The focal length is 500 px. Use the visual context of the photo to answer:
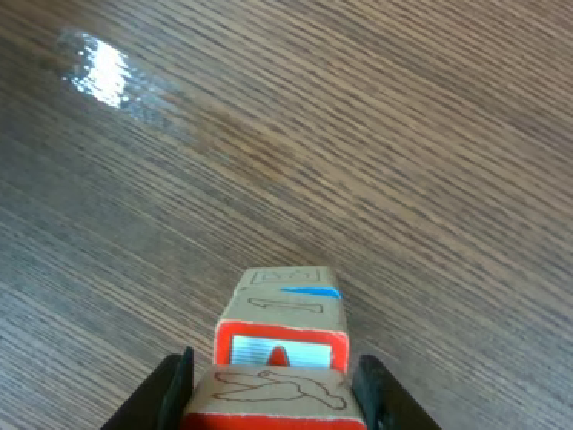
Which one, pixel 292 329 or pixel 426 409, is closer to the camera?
pixel 292 329

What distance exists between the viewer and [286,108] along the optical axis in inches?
6.47

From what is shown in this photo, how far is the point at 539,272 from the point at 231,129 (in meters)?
0.112

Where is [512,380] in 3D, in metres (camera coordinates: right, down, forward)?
(0.075, 0.055, 0.170)

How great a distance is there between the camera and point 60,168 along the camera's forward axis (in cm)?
17.1

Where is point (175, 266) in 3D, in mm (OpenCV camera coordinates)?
(-38, 18, 172)

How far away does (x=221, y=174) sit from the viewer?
16.8 cm

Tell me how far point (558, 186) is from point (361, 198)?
0.063 metres

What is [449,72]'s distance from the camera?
0.526ft

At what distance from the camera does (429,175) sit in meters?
0.164

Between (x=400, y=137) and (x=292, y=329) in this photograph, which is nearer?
(x=292, y=329)

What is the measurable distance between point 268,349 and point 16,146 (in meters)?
0.126

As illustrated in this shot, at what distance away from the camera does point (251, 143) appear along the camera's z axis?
0.166 meters

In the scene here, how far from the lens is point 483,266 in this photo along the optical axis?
6.55 inches

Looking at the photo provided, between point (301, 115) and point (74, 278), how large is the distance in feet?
0.321

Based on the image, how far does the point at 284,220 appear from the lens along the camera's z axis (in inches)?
6.63

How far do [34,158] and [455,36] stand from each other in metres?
0.148

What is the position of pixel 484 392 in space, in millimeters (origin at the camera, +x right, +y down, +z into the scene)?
(67, 60, 171)

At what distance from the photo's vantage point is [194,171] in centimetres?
16.8
